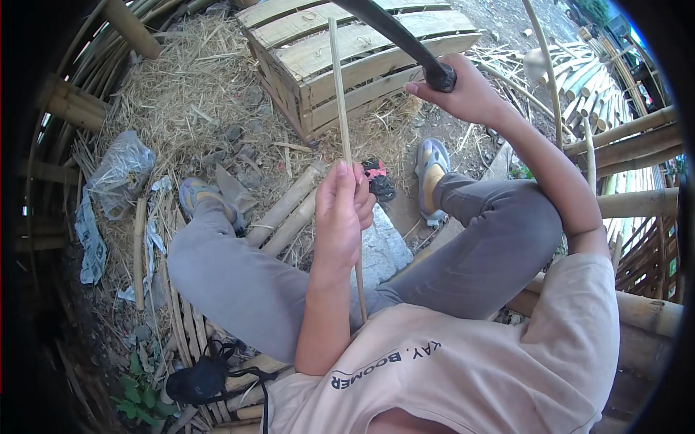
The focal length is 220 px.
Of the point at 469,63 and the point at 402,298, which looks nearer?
the point at 469,63

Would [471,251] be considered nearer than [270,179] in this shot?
Yes

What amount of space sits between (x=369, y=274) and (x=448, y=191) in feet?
0.972

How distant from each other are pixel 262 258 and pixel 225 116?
0.642m

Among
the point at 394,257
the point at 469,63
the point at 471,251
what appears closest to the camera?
the point at 469,63

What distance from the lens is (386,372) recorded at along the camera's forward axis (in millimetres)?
211

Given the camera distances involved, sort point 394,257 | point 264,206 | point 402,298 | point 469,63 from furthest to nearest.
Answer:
1. point 264,206
2. point 394,257
3. point 402,298
4. point 469,63

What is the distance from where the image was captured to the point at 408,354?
23.1cm

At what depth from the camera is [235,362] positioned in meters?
0.597

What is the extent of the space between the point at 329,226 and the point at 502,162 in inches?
33.88

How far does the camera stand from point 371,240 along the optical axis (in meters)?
0.586

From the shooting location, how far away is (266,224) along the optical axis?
609 mm

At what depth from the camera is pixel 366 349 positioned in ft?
0.940

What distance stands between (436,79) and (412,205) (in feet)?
1.747

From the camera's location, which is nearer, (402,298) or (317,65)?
(317,65)

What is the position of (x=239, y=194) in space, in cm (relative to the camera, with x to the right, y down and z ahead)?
(-35.7, -9.2, 62.8)

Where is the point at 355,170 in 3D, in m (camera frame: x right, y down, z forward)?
(0.002, -0.060, 0.246)

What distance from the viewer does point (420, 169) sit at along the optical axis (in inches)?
26.95

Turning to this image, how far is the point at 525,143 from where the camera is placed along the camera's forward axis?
193 mm

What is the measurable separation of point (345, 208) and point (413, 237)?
1.709 ft

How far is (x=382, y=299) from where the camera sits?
0.472 m

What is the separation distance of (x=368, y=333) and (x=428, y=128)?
0.732 meters

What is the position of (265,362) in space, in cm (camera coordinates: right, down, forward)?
(-27.0, 42.6, 55.1)
